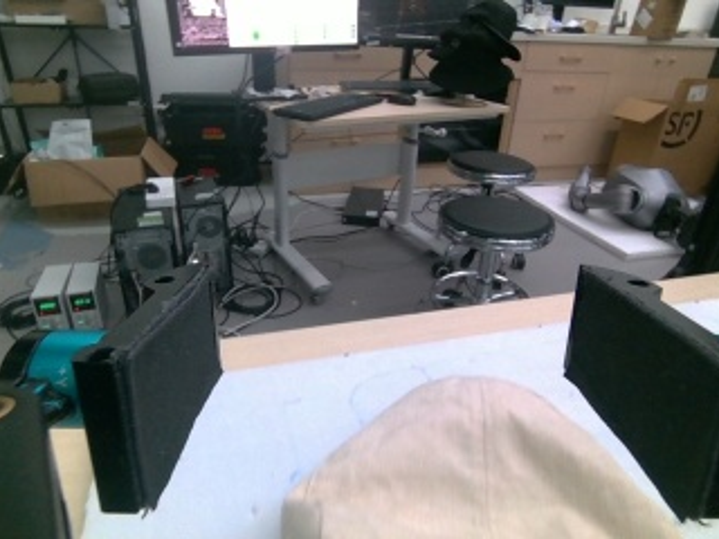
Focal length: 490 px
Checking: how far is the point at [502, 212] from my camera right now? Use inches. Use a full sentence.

Along the camera's viewing axis, the point at [502, 212] is 55.7 inches out.

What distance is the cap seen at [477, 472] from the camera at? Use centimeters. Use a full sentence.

Seen from the camera, the cap seen at [477, 472] lies at a depth of 29.3 centimeters.

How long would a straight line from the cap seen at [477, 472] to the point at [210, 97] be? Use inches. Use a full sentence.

The direct distance between the cap seen at [477, 472] and the point at [210, 97] works out to 104.0 inches.

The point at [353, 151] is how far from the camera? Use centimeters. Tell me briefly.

The point at [353, 151] sits 198.4 centimeters from the camera.

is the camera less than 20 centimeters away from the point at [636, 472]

No.

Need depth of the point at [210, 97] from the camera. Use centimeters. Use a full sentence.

The estimated depth of the point at [210, 97] from the camera is 256.3 centimeters.

